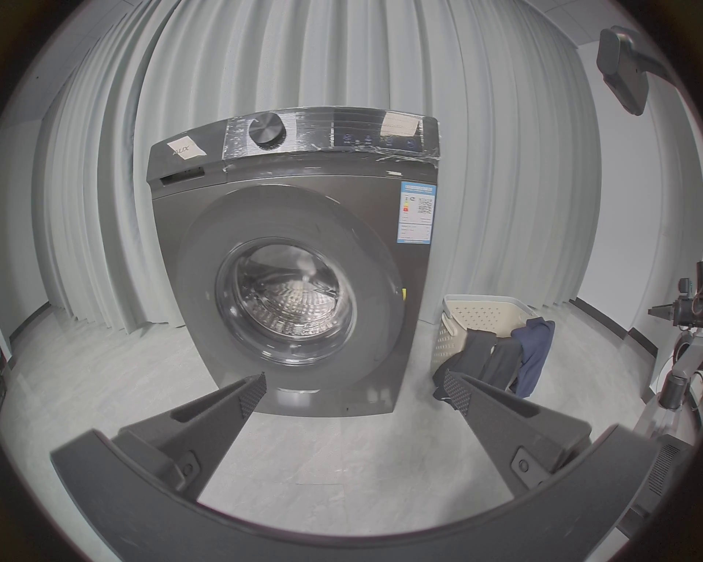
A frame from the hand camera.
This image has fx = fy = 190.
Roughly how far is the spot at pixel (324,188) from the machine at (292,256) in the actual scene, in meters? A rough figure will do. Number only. 0.14
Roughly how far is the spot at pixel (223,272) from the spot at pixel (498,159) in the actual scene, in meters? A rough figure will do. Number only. 1.32
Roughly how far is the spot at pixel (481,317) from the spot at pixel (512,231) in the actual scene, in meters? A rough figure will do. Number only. 0.68
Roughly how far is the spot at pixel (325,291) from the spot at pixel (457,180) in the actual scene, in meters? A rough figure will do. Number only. 0.82
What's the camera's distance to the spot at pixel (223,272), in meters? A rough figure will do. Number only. 0.34
